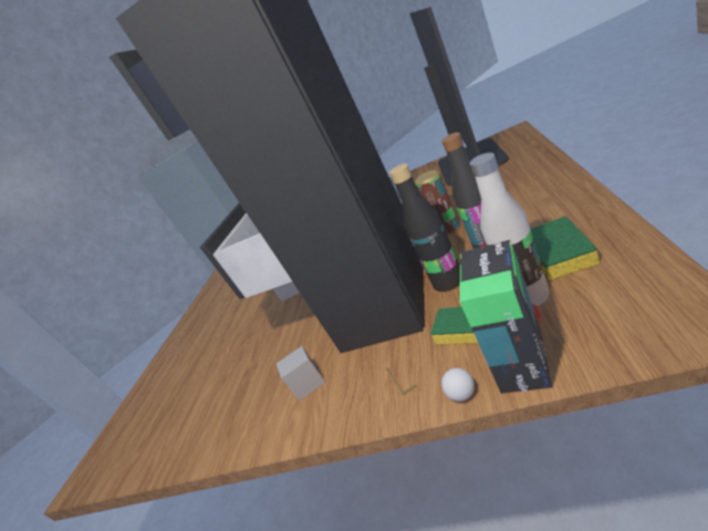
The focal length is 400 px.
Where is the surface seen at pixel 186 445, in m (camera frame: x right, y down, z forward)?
(-0.291, 0.312, 0.697)

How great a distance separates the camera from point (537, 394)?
0.473 m

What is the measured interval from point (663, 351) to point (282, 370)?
0.503 m

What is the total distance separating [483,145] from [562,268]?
0.670 meters

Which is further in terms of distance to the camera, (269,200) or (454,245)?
(454,245)

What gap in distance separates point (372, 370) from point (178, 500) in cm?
126.4

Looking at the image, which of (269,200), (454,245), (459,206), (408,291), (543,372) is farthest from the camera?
(454,245)

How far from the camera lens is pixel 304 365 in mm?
638

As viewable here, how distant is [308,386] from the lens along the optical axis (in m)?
0.652

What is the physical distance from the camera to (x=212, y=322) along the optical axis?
106.2cm

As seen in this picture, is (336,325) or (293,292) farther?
(293,292)

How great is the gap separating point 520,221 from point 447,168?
66.7 cm

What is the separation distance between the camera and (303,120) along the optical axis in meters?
0.493

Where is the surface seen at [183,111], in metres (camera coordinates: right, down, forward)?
(-0.215, -0.194, 0.506)

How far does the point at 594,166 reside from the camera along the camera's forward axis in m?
1.995

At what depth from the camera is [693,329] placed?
45.0 centimetres

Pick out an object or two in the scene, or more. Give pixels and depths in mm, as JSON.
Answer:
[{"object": "block", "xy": [300, 373], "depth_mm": 639}, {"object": "box", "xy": [503, 318], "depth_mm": 426}, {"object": "can", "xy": [438, 198], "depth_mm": 824}, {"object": "monitor", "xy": [441, 94], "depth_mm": 1025}]

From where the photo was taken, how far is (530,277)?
56.0 cm
